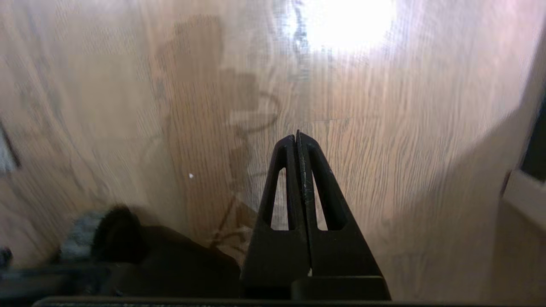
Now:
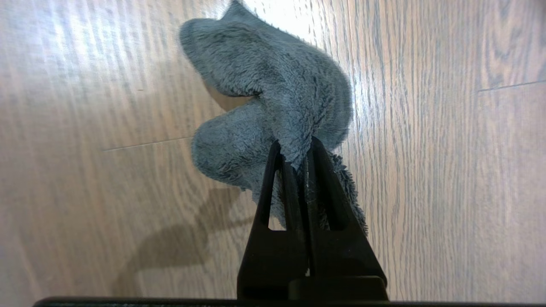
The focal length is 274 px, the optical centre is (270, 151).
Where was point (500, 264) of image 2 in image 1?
[497, 67]
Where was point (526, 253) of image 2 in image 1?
[520, 60]
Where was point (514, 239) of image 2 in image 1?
[514, 46]
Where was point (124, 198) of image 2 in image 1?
out of view
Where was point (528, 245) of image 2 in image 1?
[524, 52]
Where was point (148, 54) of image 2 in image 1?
out of view
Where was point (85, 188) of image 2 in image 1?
out of view
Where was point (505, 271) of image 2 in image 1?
[499, 74]
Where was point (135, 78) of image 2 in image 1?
out of view
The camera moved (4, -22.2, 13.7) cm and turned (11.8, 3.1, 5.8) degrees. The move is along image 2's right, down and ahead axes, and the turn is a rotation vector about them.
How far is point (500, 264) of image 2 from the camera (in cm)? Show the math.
Match in image 1: (497, 67)
Lens distortion: too large to triangulate
Depth by eye ~ 33.7 cm
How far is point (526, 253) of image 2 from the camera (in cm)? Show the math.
Match in image 1: (520, 60)
Lens distortion: too large to triangulate
Depth by eye ~ 33.7 cm
